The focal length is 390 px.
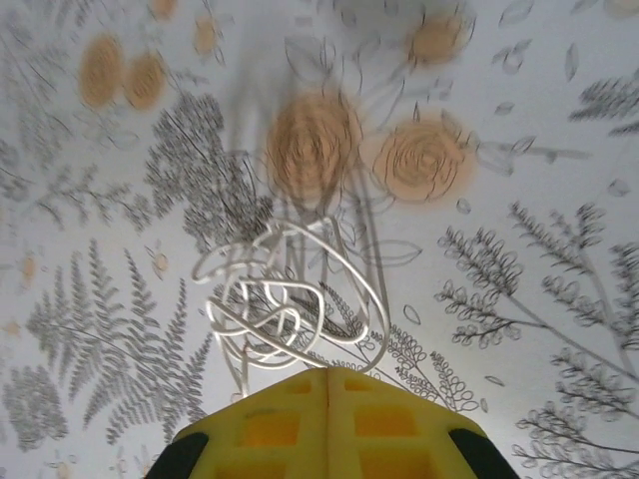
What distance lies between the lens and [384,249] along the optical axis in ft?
0.42

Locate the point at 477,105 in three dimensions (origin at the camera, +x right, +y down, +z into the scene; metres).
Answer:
(0.046, -0.040, 0.115)

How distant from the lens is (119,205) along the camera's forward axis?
198 millimetres

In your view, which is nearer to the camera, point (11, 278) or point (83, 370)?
point (83, 370)

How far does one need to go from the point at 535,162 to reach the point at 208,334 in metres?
0.14

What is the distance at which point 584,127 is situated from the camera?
0.333 ft

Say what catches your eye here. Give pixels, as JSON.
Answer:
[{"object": "knotted whitish cables", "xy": [290, 299]}]

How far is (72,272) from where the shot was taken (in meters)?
0.22

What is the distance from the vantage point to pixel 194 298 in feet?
0.56

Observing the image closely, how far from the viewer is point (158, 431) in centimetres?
17.9

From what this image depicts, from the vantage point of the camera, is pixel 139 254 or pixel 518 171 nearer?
pixel 518 171

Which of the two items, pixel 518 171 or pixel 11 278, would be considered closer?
pixel 518 171

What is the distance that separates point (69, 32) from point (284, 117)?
0.566ft

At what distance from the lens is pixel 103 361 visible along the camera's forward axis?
7.91 inches

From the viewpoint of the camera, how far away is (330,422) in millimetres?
66

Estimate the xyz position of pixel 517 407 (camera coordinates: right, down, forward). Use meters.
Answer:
(0.054, 0.047, 0.107)

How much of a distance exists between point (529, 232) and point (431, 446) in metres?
0.07
